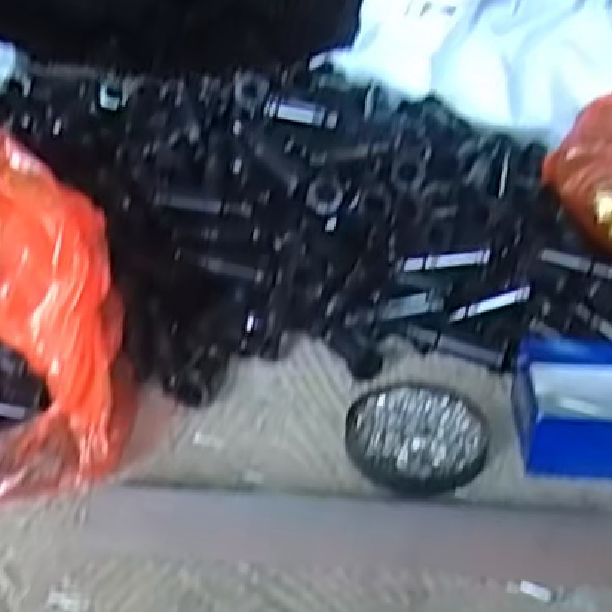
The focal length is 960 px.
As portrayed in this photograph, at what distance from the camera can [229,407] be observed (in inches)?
23.84

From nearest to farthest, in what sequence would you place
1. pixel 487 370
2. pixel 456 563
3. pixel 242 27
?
1. pixel 456 563
2. pixel 487 370
3. pixel 242 27

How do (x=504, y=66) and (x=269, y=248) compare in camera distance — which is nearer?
(x=269, y=248)

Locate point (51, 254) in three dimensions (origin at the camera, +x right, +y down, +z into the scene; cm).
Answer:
(-14.1, -2.8, 53.8)

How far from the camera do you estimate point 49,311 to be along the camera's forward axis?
54.2cm

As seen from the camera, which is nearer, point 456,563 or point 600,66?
point 456,563

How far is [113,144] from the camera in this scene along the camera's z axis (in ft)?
2.499

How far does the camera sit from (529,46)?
2.870 ft

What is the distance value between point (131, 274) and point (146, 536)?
193mm

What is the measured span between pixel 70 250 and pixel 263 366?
160 millimetres

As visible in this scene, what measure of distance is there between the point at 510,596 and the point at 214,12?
661 mm

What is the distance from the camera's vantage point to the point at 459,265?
65.1 cm

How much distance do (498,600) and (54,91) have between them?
0.603 m

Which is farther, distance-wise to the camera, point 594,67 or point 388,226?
point 594,67

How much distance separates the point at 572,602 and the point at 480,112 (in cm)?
48.4

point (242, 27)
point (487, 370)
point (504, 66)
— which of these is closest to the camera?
point (487, 370)

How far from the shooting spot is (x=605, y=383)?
583mm

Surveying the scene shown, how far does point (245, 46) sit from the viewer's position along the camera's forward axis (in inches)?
37.73

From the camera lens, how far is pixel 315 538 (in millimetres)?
508

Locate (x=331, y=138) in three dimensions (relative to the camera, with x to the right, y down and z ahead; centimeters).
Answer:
(2.0, -12.5, 71.8)

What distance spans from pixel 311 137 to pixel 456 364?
20.9 cm

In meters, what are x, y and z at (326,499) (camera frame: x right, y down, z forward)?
(0.011, 0.107, 0.525)

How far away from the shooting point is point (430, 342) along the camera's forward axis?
25.59 inches
